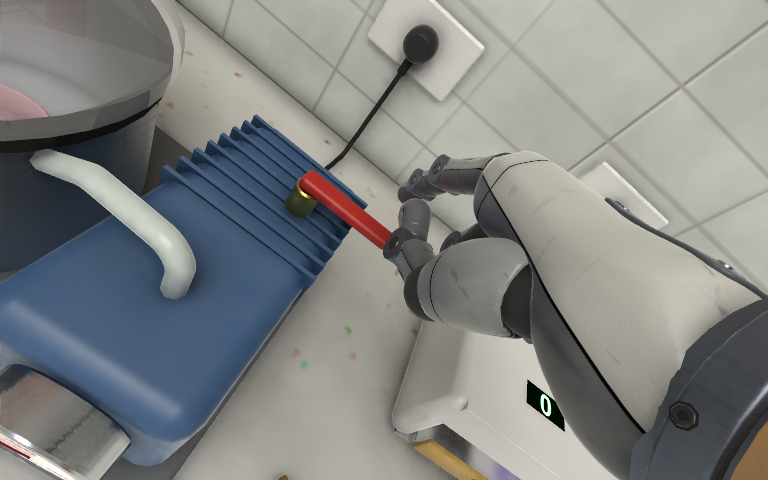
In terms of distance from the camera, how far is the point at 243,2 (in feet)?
1.47

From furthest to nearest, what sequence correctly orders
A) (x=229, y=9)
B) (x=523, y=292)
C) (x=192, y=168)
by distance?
(x=229, y=9) > (x=192, y=168) > (x=523, y=292)

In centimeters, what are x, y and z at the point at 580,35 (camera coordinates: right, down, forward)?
(19.4, -20.2, 35.9)

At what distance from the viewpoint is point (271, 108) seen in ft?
1.53

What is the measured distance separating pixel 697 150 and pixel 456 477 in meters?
0.41

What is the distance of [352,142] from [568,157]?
26.6 cm

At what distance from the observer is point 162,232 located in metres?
0.15

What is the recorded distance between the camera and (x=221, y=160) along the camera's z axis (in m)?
0.23

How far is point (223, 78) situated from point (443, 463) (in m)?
0.48

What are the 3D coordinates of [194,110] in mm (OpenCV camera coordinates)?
(-206, -141, 395)

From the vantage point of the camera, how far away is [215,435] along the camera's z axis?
0.25 m

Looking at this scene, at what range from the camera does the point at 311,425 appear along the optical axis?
0.943 feet

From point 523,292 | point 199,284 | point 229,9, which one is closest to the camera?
point 523,292

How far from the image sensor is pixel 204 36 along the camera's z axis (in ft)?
1.54

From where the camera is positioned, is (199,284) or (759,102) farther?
(759,102)

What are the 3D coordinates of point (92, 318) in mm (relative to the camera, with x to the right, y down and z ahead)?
(-118, 32, 147)

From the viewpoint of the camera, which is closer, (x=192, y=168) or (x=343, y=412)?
(x=192, y=168)

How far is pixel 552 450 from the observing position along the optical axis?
285mm

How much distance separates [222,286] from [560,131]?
39.6 centimetres

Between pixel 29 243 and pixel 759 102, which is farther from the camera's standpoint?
pixel 759 102

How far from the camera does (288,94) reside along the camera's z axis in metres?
0.50

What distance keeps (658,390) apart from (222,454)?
270 millimetres
